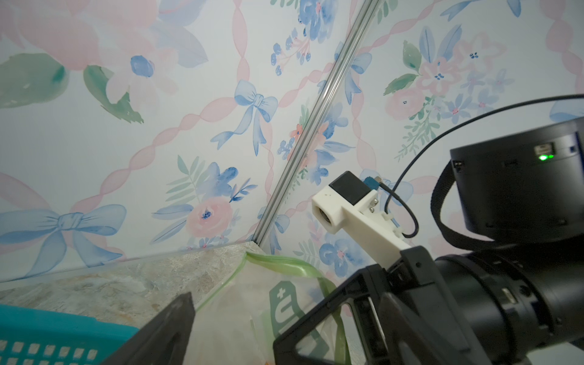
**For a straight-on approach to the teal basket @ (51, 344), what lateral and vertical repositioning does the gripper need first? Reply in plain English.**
Shift 20.7 centimeters left and 10.8 centimeters down.

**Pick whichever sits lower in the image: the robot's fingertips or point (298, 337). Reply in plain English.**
In the image, point (298, 337) appears lower than the robot's fingertips.

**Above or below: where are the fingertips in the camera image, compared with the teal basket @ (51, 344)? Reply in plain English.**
In the camera image, the fingertips are above the teal basket @ (51, 344).

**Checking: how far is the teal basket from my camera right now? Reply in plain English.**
It's about 17.8 centimeters away.

